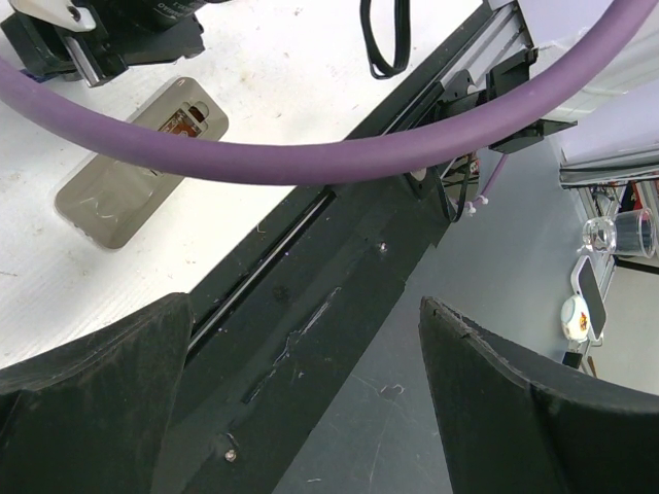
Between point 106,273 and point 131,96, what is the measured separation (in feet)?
0.405

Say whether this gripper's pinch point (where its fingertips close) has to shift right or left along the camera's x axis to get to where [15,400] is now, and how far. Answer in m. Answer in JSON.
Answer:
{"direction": "left", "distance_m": 0.038}

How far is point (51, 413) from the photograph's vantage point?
0.235 ft

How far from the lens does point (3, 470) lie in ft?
0.200

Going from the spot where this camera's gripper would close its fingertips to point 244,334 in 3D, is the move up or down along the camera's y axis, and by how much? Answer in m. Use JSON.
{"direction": "down", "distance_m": 0.052}

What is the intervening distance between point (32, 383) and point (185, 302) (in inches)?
2.81

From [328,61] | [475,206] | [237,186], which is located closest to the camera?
[237,186]

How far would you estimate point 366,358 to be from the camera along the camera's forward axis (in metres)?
0.441

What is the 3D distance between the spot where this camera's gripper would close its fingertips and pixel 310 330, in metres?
0.254

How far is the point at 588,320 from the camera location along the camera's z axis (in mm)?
751

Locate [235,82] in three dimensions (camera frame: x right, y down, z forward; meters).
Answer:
(-0.077, -0.133, 0.361)

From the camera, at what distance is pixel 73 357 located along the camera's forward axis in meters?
0.088

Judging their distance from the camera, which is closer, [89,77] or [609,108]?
[89,77]

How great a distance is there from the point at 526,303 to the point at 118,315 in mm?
581

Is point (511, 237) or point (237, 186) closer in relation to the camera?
point (237, 186)

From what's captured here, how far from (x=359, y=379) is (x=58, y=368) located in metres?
0.377

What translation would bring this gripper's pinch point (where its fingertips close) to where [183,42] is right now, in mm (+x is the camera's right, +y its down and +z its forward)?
(-65, -122, 74)

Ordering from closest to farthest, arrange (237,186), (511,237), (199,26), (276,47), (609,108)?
(199,26), (237,186), (276,47), (511,237), (609,108)

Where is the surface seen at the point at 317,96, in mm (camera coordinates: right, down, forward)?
(-11, -141, 419)

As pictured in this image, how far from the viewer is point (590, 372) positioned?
78.2 cm

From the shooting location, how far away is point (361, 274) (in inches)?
17.38

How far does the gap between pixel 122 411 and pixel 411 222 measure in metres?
0.426

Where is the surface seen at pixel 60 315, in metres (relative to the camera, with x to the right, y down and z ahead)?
(-0.167, 0.042, 0.270)

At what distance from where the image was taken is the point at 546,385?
0.244 feet

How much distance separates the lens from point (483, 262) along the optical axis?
1.956 feet

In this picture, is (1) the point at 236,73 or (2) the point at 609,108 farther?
(2) the point at 609,108

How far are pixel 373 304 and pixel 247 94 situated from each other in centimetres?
23.0
